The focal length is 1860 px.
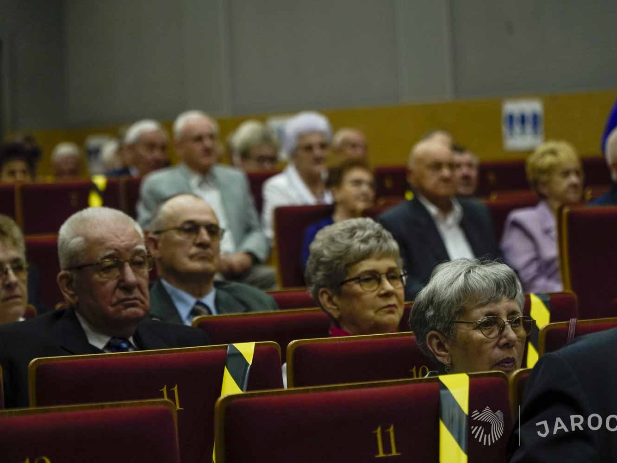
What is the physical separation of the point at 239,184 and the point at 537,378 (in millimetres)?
6642

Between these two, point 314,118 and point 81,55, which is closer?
point 314,118

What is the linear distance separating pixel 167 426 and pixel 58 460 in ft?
0.65

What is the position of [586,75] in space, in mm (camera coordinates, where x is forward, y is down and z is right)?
(13779, -1154, 2058)

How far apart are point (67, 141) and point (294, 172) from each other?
27.1ft

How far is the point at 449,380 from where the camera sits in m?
3.39

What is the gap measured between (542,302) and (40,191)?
5.10 meters

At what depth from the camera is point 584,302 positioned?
6974 mm

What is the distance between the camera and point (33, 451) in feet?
10.2

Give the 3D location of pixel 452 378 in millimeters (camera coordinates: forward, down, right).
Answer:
(3396, 267, 264)

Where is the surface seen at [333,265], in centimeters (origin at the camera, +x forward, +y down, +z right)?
(540, 10, 7)

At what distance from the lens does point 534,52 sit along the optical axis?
1410 cm

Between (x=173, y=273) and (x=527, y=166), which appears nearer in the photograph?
(x=173, y=273)

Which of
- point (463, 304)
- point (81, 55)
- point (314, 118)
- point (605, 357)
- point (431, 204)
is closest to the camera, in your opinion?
point (605, 357)

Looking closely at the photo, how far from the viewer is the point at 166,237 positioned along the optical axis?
6582mm

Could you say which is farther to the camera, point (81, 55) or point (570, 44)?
point (81, 55)

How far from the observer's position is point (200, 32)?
53.7 feet

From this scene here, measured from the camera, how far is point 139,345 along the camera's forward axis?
17.0ft

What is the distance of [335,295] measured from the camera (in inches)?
211

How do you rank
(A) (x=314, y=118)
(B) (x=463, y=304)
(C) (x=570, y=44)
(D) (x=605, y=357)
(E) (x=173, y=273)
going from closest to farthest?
(D) (x=605, y=357) < (B) (x=463, y=304) < (E) (x=173, y=273) < (A) (x=314, y=118) < (C) (x=570, y=44)

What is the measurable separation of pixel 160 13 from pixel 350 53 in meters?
2.27

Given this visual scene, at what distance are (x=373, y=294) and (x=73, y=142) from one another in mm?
13014

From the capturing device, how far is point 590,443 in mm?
3005
